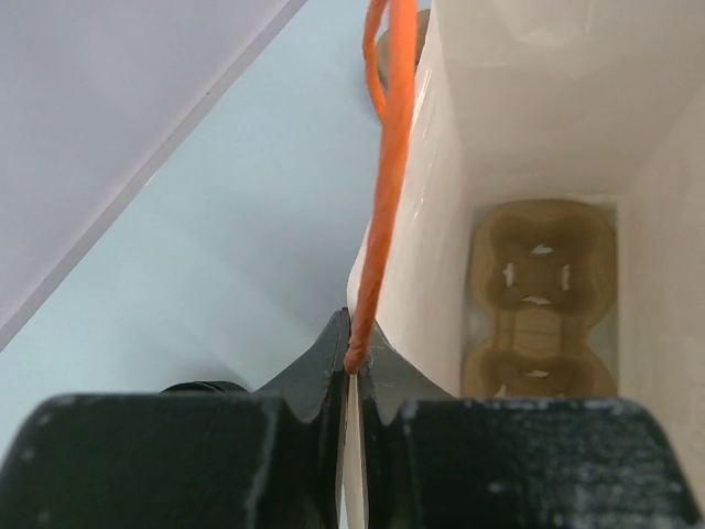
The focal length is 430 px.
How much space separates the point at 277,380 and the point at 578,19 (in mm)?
199

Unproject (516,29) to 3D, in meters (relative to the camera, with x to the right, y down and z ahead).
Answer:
(0.071, -0.106, 0.189)

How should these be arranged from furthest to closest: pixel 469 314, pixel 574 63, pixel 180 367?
1. pixel 180 367
2. pixel 469 314
3. pixel 574 63

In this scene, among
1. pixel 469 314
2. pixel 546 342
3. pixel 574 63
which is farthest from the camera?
pixel 469 314

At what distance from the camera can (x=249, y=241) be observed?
19.61 inches

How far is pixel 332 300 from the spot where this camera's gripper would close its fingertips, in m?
0.322

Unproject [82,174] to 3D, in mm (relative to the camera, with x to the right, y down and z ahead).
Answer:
(-314, -107, 488)

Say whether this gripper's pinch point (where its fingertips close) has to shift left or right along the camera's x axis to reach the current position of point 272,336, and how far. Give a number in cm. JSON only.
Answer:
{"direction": "left", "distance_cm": 8.9}

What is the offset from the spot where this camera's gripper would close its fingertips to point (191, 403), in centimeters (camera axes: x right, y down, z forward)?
(-1.1, -0.7, -11.6)

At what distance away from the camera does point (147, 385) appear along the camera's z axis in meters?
0.475

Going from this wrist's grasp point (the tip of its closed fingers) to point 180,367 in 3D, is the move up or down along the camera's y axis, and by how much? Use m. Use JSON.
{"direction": "down", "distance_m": 0.093}

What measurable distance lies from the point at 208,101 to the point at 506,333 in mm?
466

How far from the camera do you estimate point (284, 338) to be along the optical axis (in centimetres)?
46.8

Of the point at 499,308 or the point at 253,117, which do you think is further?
the point at 253,117

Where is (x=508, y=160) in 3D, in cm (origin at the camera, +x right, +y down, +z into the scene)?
(9.6, -6.8, 27.2)

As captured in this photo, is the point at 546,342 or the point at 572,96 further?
the point at 546,342

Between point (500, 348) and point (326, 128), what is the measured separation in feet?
1.122

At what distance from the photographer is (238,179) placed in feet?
1.701

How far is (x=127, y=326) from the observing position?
49.4cm

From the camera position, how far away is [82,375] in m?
0.487

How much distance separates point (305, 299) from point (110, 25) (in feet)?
1.093

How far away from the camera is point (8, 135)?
0.402m

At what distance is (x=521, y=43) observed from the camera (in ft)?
0.638

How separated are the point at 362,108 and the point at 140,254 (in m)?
0.319

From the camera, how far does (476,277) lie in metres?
0.316

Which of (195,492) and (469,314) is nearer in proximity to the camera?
(195,492)

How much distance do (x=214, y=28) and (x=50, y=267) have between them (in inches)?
13.94
